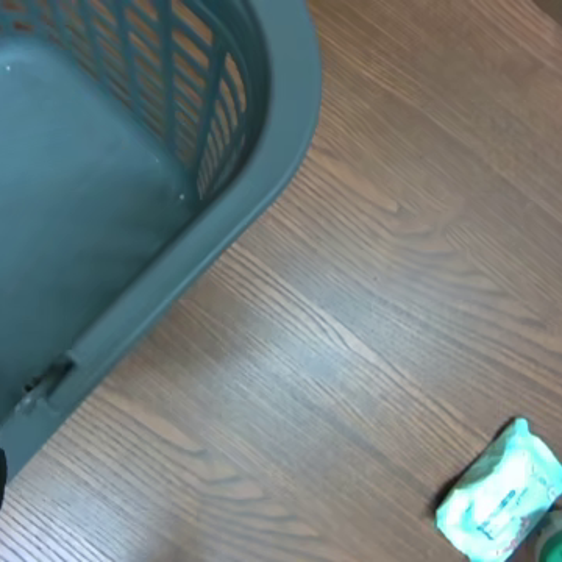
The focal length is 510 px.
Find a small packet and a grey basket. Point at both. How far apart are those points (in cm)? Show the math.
Small packet: at (501, 497), depth: about 44.6 cm
Grey basket: at (38, 147), depth: about 43.6 cm
Offset in the image plane: about 50.9 cm
Depth offset = 44.6 - 43.6 = 1.0 cm
Distance = sqrt(offset in the image plane^2 + depth offset^2) = sqrt(50.9^2 + 1.0^2) = 50.9 cm
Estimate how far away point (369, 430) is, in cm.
46.3
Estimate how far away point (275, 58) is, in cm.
18.5
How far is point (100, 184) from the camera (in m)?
0.440
